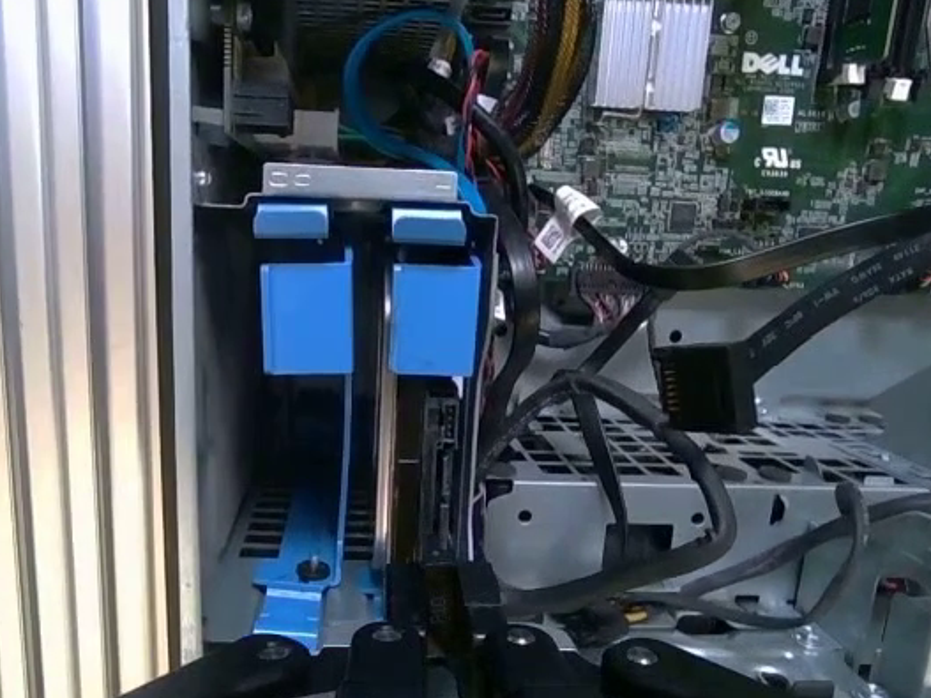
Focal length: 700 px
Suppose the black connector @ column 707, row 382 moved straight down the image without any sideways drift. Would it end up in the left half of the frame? no
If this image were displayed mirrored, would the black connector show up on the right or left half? left
